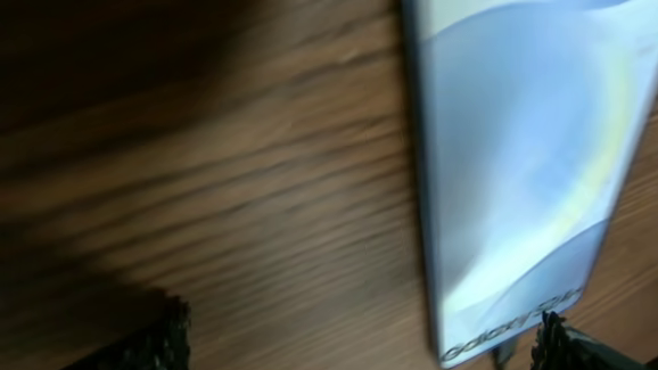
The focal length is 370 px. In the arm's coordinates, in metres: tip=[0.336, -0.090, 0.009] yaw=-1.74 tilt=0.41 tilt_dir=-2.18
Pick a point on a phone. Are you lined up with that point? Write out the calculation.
Phone: pixel (537, 72)
Where the gripper would land: (335, 276)
Error right in the image ~ 0.052 m
Error up in the image ~ 0.058 m
Image right, in the arm's axes = (cos(yaw), sin(yaw)) = (cos(-1.74), sin(-1.74)) = (-0.168, -0.986)
Image up, in the arm's axes = (-sin(yaw), cos(yaw)) = (0.986, -0.168)
Move = error right * image right + error up * image up = 0.052 * (-0.168, -0.986) + 0.058 * (0.986, -0.168) = (0.048, -0.061) m
Goal = tip + move = (0.336, -0.090) + (0.048, -0.061) = (0.384, -0.151) m
Length of the move = sqrt(0.048**2 + (-0.061)**2) = 0.078 m
Lined up (within 0.02 m)? 0.078 >= 0.02, so no
